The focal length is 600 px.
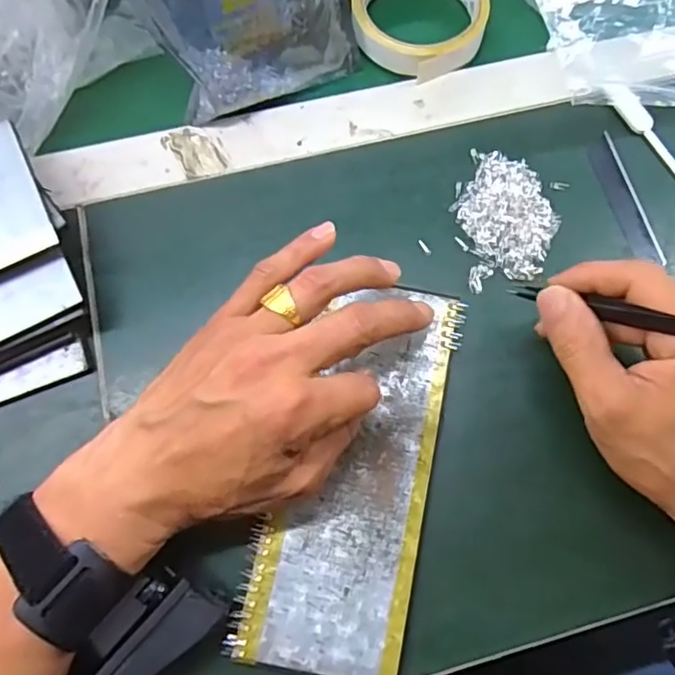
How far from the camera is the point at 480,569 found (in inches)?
12.26

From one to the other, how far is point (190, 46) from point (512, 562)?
347 millimetres

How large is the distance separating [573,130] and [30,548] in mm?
373

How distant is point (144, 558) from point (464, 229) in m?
0.243

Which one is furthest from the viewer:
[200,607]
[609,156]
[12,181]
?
[609,156]

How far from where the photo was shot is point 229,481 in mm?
271

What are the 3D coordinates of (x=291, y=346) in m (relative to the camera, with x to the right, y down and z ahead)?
(-0.020, 0.003, 0.271)

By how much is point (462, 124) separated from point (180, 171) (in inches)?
7.21

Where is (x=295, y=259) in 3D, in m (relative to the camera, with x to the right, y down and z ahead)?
(-0.020, -0.039, 0.297)

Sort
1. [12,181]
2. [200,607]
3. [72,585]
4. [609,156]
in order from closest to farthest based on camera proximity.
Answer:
[72,585]
[200,607]
[12,181]
[609,156]

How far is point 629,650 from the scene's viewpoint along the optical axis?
44.3 cm

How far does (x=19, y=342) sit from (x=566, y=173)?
33.3cm

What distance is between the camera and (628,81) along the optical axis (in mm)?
370

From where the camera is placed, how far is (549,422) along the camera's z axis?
0.324 m

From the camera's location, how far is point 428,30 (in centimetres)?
42.0

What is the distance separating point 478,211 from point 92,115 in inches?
10.20

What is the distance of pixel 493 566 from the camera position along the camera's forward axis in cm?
31.1

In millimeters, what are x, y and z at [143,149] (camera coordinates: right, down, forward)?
(-123, -121, 386)

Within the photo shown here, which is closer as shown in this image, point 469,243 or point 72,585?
point 72,585

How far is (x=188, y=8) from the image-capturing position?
0.344 m

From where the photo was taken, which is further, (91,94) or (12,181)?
(91,94)

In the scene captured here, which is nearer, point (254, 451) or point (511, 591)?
point (254, 451)

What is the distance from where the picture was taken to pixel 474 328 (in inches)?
13.29
